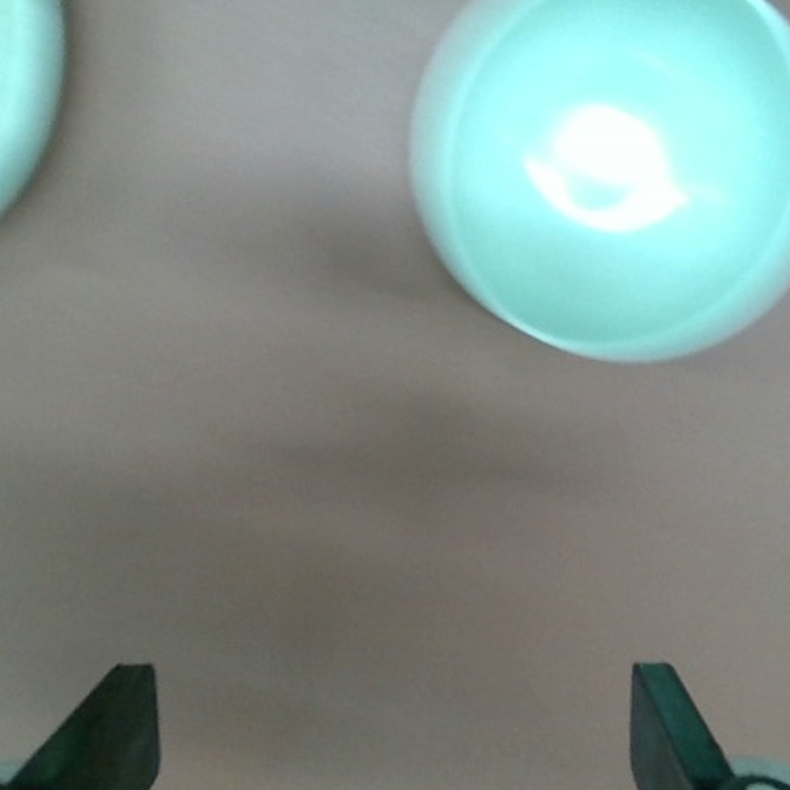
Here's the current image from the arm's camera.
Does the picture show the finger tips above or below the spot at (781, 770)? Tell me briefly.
The finger tips appear above the spot at (781, 770) in the picture.
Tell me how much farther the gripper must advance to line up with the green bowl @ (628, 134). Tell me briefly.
The along-axis distance from the fingertips to the green bowl @ (628, 134) works out to 161 millimetres.
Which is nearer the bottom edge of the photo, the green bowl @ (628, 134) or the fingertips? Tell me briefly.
The fingertips are closer to the bottom edge than the green bowl @ (628, 134).
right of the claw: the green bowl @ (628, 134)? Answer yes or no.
Yes
